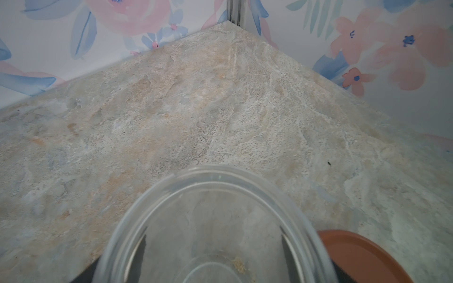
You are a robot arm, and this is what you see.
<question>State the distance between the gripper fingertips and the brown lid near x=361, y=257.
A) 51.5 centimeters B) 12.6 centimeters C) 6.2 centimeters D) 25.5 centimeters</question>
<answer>B</answer>
